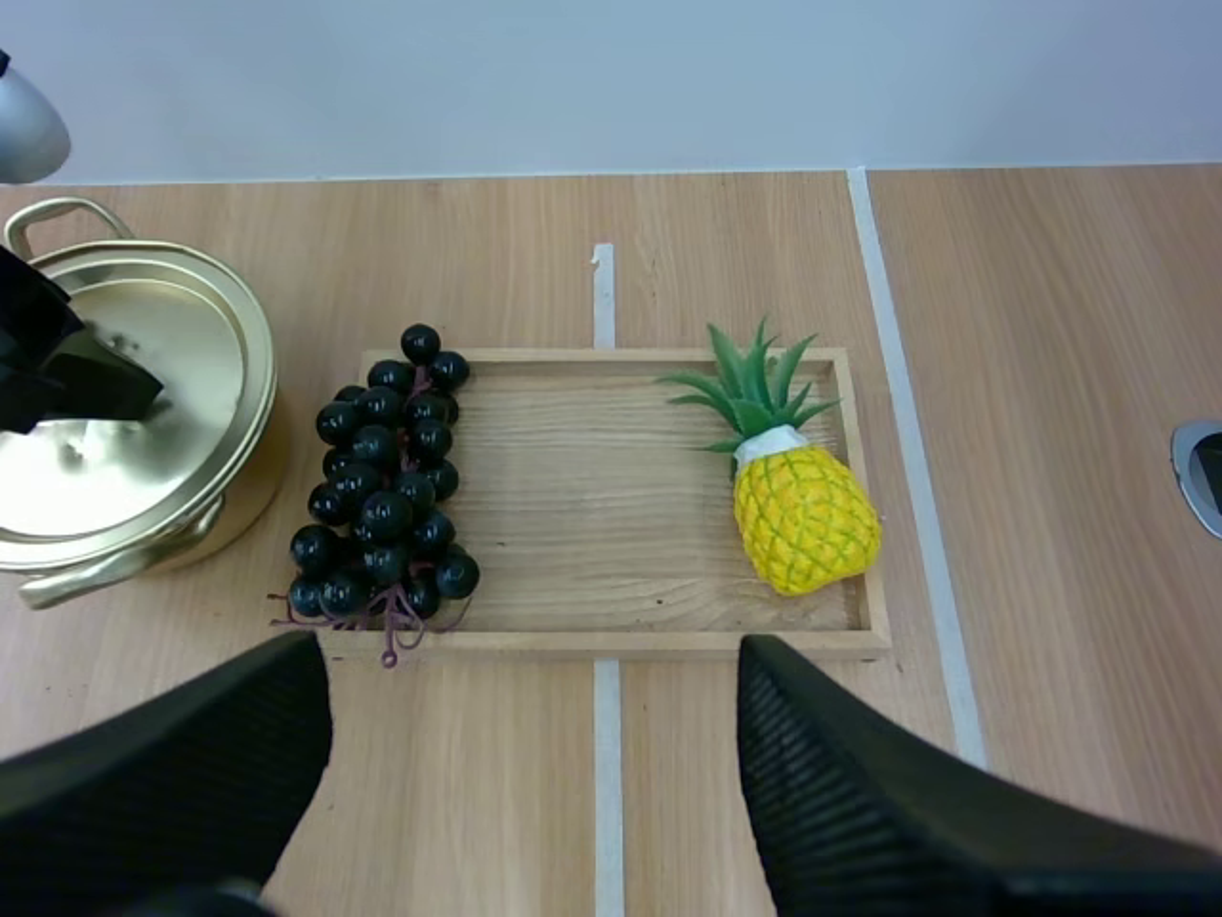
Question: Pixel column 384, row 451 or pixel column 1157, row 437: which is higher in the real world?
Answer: pixel column 384, row 451

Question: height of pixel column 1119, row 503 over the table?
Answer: roughly 0.0 centimeters

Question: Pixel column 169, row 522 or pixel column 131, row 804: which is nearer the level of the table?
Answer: pixel column 169, row 522

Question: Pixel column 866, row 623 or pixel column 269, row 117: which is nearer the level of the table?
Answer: pixel column 866, row 623

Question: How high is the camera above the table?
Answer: roughly 36.0 centimeters

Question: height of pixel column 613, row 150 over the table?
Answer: roughly 1.7 centimeters

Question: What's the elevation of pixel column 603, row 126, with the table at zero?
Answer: roughly 3.5 centimeters

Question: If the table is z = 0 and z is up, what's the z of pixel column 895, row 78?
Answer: roughly 6.5 centimeters

